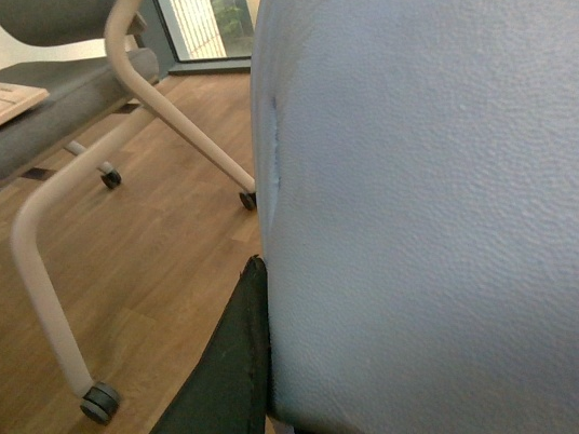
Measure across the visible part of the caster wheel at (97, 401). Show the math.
Real span ≈ 5.2 cm
Opposite edges: (86, 393), (114, 412)
Span in the image = sqrt((114 - 86)^2 + (412 - 393)^2) = 34 px
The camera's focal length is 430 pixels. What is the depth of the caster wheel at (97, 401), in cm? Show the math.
Depth = focal length * real span / span in the image = 430 * 5.2 / 34 = 65.8 cm
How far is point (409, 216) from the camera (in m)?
0.060
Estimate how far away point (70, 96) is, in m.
0.660
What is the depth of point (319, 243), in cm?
6.8
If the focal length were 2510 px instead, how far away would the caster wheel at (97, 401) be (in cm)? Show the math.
Depth = focal length * real span / span in the image = 2510 * 5.2 / 34 = 383.9 cm
